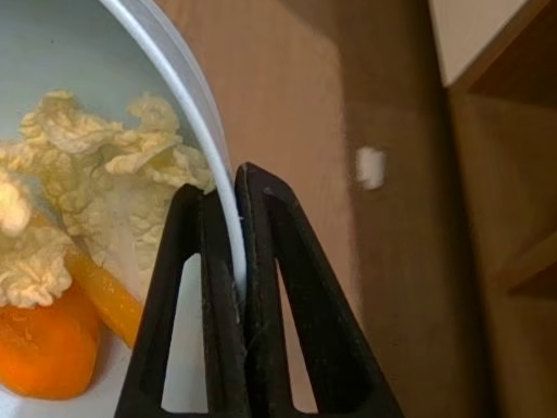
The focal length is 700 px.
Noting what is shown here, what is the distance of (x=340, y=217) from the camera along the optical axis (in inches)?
28.02

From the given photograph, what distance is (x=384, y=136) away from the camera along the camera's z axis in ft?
2.588

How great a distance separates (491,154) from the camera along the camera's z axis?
23.80 inches

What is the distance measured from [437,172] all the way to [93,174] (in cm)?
67.6

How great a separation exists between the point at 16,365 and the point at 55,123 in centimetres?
5.9

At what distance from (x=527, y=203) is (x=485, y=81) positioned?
0.109 meters

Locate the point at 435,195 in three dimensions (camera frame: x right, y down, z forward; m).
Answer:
(0.161, -0.013, 0.765)

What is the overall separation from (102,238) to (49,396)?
4.2 centimetres

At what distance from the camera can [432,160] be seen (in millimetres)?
793

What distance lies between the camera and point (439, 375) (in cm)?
66.0

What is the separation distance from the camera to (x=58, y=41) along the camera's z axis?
136mm

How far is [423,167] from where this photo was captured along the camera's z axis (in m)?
0.782

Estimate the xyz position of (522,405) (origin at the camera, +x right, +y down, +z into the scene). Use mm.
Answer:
(163, 133, 497)

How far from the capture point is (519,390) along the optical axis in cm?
50.2

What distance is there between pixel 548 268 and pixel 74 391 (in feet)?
1.338

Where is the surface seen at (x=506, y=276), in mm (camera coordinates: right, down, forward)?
(163, 49, 536)

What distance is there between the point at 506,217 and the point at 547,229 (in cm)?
3.5

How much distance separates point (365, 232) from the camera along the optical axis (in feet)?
2.336
